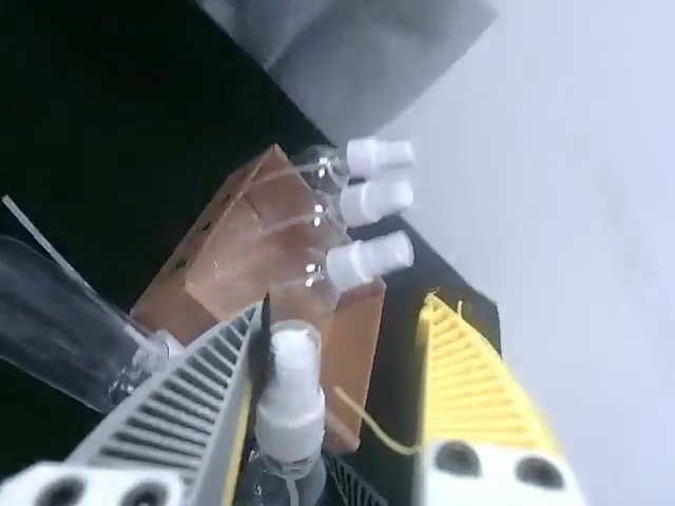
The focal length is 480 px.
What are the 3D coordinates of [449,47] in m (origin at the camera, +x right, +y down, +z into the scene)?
(0.127, -0.207, 0.499)

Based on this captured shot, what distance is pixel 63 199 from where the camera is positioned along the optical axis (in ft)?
0.860

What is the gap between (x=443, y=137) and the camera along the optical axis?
0.615 metres

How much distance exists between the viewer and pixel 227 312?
1.047 ft

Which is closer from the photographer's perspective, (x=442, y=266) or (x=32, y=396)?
(x=32, y=396)

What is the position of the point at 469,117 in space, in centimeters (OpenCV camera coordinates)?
(17.5, -15.9, 59.0)

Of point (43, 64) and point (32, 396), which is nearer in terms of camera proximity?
point (32, 396)

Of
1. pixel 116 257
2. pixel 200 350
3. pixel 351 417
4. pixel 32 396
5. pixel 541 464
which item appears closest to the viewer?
pixel 541 464

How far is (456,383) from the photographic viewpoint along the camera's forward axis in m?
0.096

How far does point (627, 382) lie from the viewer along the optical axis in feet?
2.447

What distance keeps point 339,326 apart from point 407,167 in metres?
0.164

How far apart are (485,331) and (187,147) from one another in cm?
51.8

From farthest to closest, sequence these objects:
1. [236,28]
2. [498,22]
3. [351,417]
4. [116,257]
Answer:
1. [498,22]
2. [236,28]
3. [351,417]
4. [116,257]

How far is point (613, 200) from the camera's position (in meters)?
0.620

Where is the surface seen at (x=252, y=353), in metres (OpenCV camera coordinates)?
(-0.018, 0.026, 0.116)

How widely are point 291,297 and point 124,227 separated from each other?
11.1 centimetres

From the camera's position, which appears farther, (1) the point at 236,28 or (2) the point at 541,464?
(1) the point at 236,28

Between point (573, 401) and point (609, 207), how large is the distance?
1.173 feet

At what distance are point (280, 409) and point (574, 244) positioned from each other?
2.109 feet

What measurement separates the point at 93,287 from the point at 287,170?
0.483 feet

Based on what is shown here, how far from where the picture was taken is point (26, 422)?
20.8cm

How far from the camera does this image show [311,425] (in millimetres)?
144

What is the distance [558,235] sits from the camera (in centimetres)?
66.8
